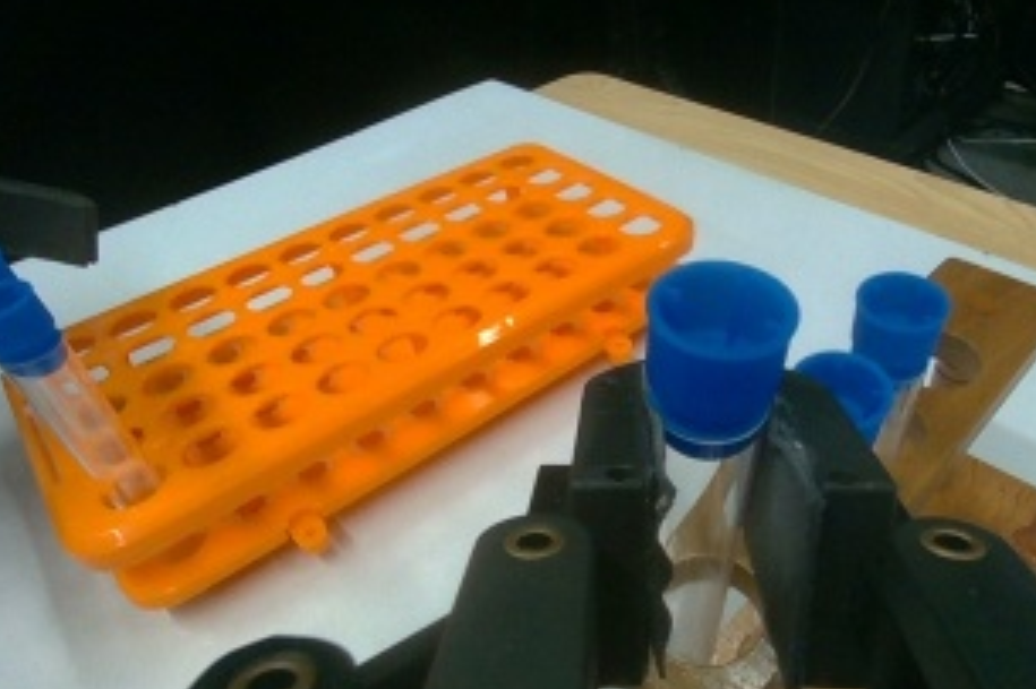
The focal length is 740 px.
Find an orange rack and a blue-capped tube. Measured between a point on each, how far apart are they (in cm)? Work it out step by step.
Orange rack: at (297, 371), depth ~ 24.9 cm
Blue-capped tube: at (721, 307), depth ~ 7.2 cm
Difference in the image plane ~ 12.1 cm
Depth difference = 24.9 - 7.2 = 17.7 cm
Straight-line distance = sqrt(difference in the image plane**2 + depth difference**2) = sqrt(12.1**2 + 17.7**2) = 21.4 cm
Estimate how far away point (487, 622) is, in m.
0.059
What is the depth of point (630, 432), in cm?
7.8
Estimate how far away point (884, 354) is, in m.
0.134
